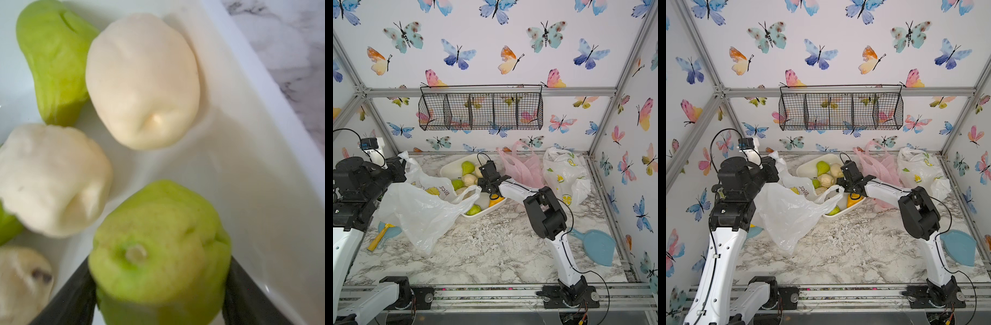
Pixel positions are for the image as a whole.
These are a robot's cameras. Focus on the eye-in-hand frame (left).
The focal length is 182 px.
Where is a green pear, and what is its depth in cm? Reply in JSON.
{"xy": [160, 247], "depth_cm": 6.6}
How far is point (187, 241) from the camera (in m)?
0.07
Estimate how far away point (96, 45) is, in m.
0.10
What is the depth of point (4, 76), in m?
0.16
